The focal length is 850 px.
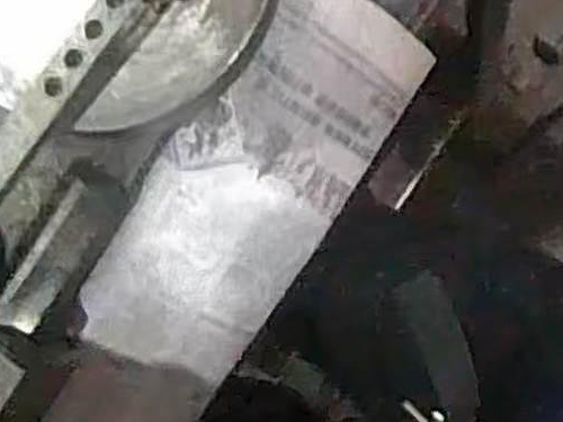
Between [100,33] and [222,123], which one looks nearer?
[100,33]

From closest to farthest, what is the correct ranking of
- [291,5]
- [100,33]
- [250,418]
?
1. [100,33]
2. [291,5]
3. [250,418]

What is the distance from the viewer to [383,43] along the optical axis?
0.576 metres

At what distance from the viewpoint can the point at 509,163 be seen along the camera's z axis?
1.918ft

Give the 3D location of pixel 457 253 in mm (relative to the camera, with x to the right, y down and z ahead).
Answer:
(120, 29, 572)

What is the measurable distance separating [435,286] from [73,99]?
10.19 inches

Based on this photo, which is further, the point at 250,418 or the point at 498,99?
the point at 250,418

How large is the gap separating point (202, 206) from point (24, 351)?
0.151 meters

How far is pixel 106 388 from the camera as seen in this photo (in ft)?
1.914

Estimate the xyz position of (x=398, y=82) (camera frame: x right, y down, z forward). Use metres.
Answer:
(0.079, -0.085, 0.588)

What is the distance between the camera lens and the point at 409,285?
0.581 metres

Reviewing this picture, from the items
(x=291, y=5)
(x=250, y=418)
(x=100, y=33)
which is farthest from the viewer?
(x=250, y=418)

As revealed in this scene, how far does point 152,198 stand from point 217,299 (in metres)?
0.081

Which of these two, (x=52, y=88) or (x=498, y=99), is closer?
(x=52, y=88)

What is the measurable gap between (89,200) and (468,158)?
0.843 ft

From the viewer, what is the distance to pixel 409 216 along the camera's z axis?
0.591 metres

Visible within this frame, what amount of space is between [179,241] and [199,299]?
43 mm

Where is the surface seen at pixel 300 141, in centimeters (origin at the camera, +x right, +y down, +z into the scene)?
(1.3, -4.5, 57.2)

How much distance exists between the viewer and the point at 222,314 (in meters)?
0.591

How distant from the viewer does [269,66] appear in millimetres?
556

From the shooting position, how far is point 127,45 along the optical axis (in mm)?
465

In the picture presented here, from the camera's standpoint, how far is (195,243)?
1.884ft

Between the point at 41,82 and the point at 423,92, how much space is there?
26.3 centimetres
